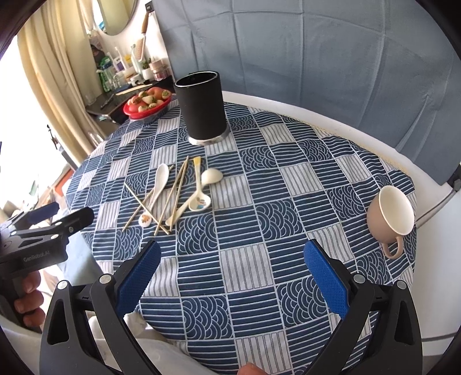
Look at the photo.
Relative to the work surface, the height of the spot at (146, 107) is 0.071 m.
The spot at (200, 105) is 0.106 m above the work surface.
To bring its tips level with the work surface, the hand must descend 0.155 m.
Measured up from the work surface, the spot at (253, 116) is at 0.000 m.
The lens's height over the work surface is 0.282 m.
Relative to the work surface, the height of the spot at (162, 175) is 0.019 m.
